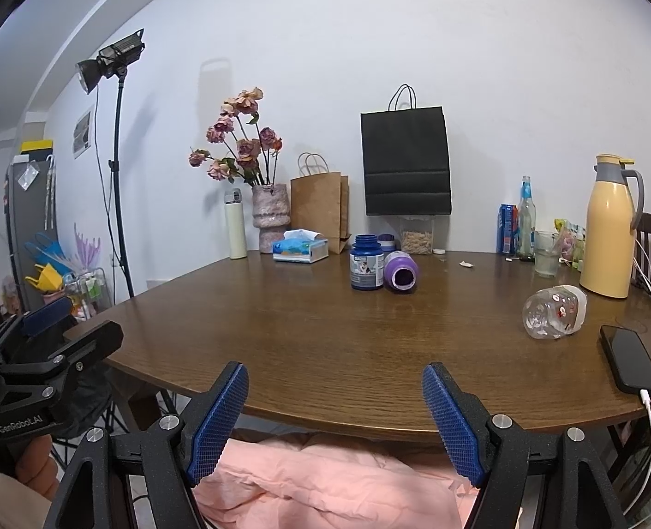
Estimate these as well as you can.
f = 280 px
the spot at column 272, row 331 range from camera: 14.8 inches
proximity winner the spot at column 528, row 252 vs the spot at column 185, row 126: the spot at column 528, row 252
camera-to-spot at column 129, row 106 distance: 46.2 inches
